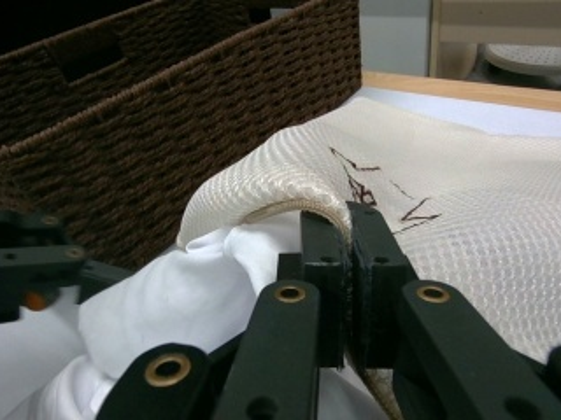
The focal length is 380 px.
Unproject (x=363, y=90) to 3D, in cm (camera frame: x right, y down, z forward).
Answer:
(10.3, -14.7, 46.1)

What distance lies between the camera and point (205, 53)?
279 millimetres

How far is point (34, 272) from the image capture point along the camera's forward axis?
0.543ft

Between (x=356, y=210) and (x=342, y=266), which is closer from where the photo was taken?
(x=342, y=266)

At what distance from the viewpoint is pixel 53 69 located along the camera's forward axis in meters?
0.436

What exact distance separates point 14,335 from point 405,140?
12.74 inches

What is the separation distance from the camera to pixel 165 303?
0.130 metres

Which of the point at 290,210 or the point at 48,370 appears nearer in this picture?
the point at 290,210

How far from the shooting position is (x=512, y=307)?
18.1 centimetres

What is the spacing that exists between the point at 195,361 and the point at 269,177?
0.078 m

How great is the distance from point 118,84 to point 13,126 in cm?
12.8

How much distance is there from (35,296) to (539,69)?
6.094 ft

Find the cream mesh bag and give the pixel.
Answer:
[547,228]

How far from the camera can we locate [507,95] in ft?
1.344

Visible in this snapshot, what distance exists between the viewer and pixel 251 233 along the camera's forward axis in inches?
4.68

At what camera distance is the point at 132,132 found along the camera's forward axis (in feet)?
0.846

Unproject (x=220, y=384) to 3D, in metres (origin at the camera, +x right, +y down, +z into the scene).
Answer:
(-0.010, 0.029, 0.064)

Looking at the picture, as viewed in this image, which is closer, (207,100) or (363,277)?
(363,277)
